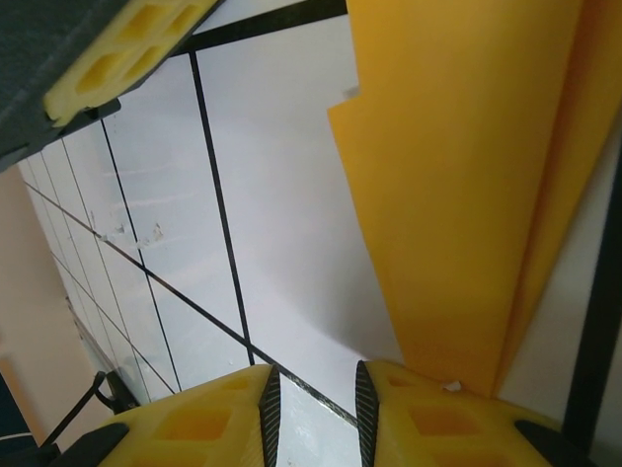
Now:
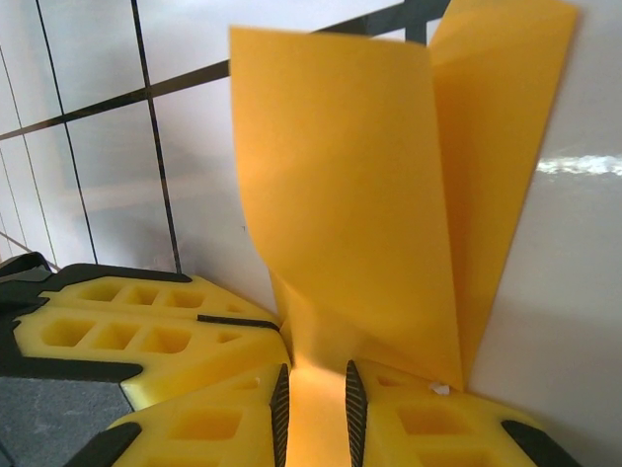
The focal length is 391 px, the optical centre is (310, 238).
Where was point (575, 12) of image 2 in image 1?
out of view
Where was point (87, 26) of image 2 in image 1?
out of view
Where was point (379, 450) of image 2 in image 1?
on the gripper
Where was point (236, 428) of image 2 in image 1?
on the gripper
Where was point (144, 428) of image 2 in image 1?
on the gripper
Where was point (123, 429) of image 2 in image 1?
on the gripper
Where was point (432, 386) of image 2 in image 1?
on the gripper
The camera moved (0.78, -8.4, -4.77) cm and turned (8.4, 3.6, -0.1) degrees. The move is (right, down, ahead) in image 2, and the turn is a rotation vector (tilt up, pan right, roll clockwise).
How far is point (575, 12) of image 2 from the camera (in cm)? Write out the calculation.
Same point in image 1: out of view, so can't triangulate
Depth ≈ 4.9 cm
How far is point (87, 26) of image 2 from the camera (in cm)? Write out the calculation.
Same point in image 1: out of view, so can't triangulate
Depth ≈ 15.3 cm
